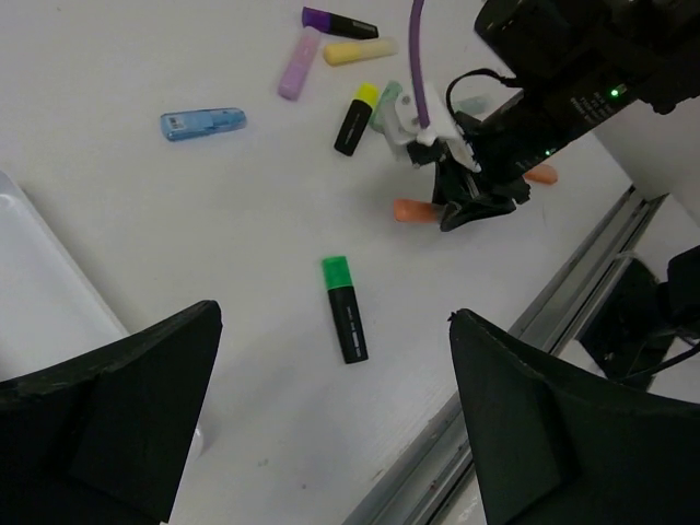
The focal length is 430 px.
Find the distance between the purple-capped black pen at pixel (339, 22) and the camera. 0.548 m
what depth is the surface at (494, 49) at 0.283 m
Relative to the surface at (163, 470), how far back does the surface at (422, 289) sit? 0.361 m
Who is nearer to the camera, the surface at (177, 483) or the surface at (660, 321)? the surface at (177, 483)
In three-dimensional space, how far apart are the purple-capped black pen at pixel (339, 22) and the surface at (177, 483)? 0.571 m
